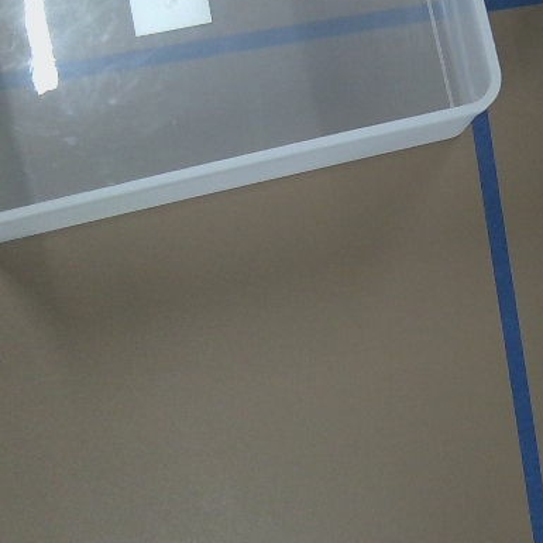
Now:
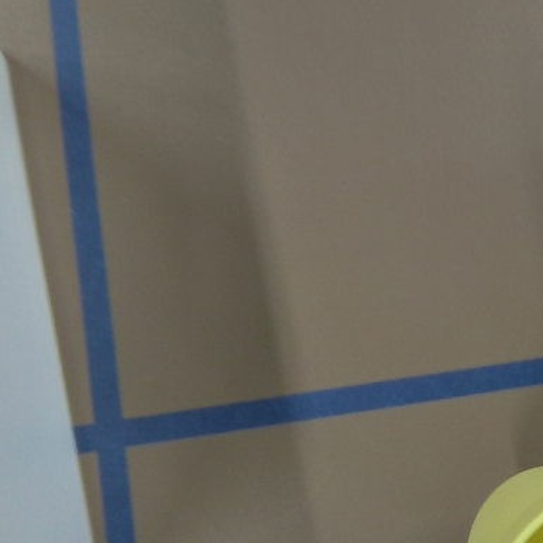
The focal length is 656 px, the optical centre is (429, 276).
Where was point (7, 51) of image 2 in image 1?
out of view
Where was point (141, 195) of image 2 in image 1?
out of view
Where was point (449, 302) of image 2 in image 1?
out of view
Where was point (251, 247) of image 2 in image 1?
out of view
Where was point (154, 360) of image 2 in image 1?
out of view
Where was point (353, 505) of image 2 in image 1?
out of view
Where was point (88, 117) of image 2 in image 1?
out of view
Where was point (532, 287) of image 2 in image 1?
out of view
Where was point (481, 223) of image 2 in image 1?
out of view
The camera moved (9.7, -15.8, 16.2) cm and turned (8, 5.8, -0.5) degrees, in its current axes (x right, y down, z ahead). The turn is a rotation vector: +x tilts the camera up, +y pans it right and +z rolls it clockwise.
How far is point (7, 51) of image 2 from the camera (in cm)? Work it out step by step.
Match in image 1: out of view, so can't triangulate
Estimated depth ≈ 24.1 cm
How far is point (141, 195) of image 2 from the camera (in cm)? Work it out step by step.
Match in image 1: out of view, so can't triangulate
Estimated depth ≈ 24.1 cm
